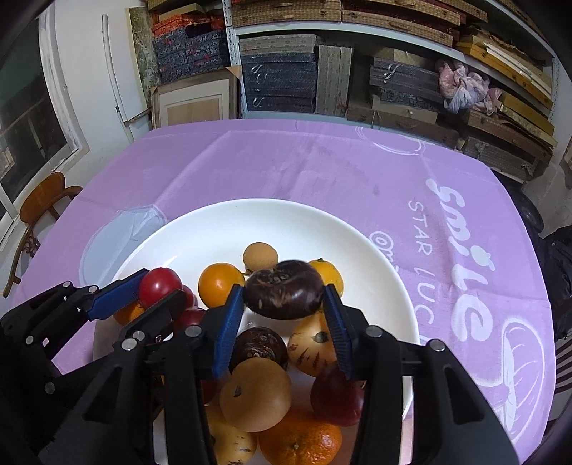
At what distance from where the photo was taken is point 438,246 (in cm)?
20.5

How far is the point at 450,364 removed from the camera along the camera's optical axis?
0.05m

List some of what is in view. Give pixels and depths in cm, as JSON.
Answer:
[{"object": "white plate", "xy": [321, 221], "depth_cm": 19.2}]

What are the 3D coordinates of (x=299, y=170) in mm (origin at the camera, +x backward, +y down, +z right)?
(-307, -95, 24)

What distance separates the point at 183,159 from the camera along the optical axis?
36.1cm

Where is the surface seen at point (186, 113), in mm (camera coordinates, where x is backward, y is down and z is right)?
(-1053, -718, -566)

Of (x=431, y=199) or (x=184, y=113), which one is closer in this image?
(x=431, y=199)

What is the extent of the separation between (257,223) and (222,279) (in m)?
0.08

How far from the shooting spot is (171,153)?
0.39 m

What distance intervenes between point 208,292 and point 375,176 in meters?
0.27

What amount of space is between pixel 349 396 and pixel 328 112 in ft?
3.97

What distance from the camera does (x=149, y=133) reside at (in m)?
0.51

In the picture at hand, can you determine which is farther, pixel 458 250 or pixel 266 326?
pixel 458 250

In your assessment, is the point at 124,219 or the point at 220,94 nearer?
the point at 124,219

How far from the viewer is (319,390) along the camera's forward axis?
8.7cm

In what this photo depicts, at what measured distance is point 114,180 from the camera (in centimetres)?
35.6

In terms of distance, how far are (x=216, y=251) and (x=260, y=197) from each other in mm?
98

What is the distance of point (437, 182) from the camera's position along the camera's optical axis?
281 millimetres
